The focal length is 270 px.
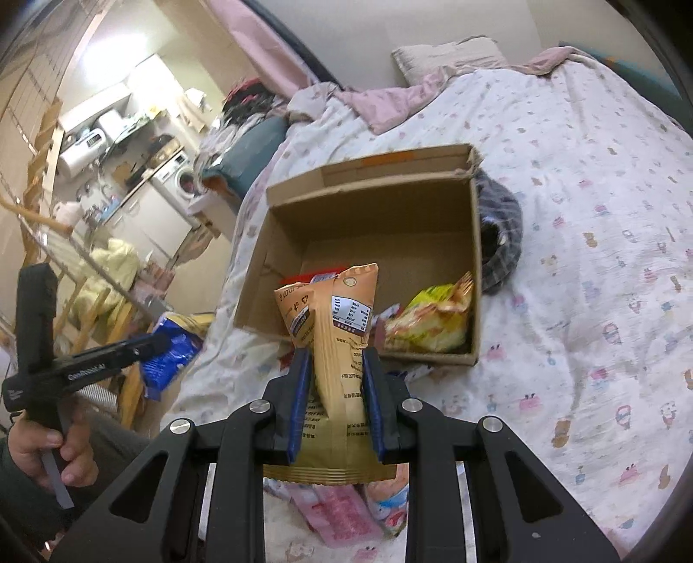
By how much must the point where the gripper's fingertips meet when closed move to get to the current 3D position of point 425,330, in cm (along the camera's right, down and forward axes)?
(7.2, -0.2, 8.0)

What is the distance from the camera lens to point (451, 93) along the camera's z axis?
0.628m

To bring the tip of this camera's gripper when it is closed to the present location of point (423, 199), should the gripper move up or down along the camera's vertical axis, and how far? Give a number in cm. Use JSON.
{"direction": "up", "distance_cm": 13.9}

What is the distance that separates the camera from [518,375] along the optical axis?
8.43 inches

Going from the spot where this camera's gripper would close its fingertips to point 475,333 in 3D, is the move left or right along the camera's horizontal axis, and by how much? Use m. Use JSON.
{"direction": "right", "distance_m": 0.109}

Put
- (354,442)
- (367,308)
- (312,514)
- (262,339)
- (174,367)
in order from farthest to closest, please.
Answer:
1. (262,339)
2. (174,367)
3. (312,514)
4. (367,308)
5. (354,442)

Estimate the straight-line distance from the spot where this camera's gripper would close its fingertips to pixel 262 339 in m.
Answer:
0.297

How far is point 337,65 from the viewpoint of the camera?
3.825ft

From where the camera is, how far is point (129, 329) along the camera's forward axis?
1.369 meters

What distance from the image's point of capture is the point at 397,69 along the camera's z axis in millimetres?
1111

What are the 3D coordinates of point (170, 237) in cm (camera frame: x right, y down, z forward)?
(-168.2, -52.1, 232.6)

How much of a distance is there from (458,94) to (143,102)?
10.391ft

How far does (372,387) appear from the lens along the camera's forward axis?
3.44 inches

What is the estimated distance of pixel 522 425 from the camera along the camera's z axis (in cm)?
17.9

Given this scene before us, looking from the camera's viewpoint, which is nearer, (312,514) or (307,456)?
(307,456)

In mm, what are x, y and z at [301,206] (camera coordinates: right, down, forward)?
(-47, -111, 352)

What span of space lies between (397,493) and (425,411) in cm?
15.6

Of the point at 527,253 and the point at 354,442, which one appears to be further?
the point at 527,253

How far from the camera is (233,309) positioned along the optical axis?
0.505 metres

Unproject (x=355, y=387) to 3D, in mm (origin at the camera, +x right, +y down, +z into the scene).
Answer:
(8, 39, 99)

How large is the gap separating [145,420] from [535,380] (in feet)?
5.709

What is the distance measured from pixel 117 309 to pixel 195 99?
7.843 ft

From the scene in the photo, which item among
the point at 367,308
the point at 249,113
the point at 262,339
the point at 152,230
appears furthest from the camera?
the point at 152,230

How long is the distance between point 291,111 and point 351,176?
52.8cm

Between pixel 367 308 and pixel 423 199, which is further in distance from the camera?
pixel 423 199

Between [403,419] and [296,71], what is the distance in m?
1.263

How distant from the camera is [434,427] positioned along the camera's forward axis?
64 mm
